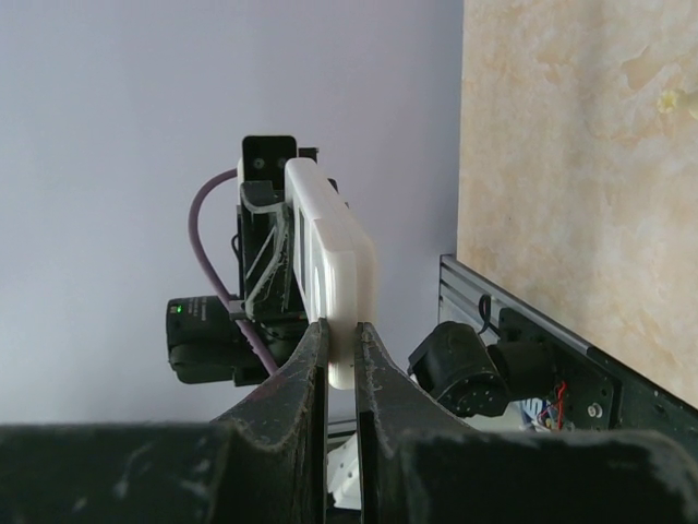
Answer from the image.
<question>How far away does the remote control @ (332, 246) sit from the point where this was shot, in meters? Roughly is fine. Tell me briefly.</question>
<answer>Relative to the camera, the remote control @ (332, 246) sits at a depth of 0.14m.</answer>
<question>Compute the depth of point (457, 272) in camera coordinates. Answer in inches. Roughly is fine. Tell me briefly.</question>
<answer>Point (457, 272) lies at roughly 29in from the camera.</answer>
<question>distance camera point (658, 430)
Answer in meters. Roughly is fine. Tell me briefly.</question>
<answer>The range from the camera to point (658, 430) is 0.37m.</answer>
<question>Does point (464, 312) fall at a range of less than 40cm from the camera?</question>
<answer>No.</answer>
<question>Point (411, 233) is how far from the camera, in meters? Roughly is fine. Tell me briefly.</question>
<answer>Measured from the camera, point (411, 233) is 0.77m away.</answer>
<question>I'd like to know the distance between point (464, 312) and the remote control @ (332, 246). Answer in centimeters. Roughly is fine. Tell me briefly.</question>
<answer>The distance of point (464, 312) from the remote control @ (332, 246) is about 61cm.</answer>
